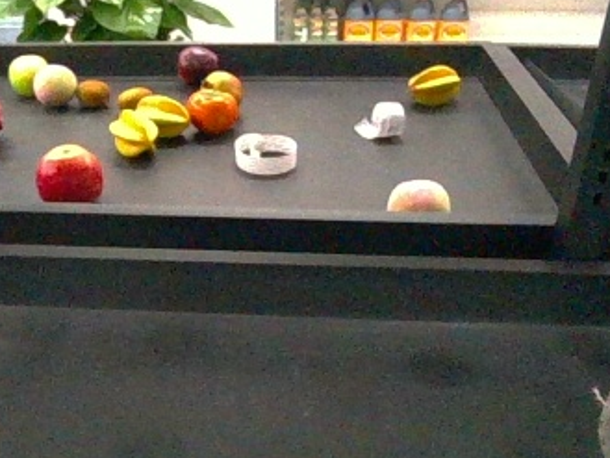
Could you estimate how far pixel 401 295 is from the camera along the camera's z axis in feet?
2.661

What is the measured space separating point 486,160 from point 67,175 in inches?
25.25

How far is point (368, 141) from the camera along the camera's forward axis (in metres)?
1.244

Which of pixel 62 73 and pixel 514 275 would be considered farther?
pixel 62 73

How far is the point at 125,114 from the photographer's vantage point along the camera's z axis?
1.195 m

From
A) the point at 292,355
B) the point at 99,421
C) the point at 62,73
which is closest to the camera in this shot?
the point at 99,421

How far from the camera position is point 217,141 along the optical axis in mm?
1225

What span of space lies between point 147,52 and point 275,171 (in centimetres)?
54.0

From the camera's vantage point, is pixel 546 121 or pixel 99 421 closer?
pixel 99 421

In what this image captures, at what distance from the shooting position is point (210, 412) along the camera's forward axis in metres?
0.686

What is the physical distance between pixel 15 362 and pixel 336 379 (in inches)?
12.87

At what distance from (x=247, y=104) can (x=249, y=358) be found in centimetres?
71.7

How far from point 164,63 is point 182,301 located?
833 mm

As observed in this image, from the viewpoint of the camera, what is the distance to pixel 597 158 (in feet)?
2.545

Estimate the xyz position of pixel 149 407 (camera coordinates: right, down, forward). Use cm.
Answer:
(-14.8, 16.9, 68.8)

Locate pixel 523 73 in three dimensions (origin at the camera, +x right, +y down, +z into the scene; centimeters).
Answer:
(38.6, -27.8, 136.8)

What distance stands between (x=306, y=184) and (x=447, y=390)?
1.480ft

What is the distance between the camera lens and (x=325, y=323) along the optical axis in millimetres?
813

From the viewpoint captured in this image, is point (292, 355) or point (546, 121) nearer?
point (292, 355)

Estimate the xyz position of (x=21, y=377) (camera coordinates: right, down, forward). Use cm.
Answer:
(-28.4, 14.9, 71.1)

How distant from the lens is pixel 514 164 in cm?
118.9

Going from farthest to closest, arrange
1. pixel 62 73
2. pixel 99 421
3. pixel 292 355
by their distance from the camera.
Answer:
pixel 62 73
pixel 292 355
pixel 99 421

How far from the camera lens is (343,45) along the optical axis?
1.508 metres
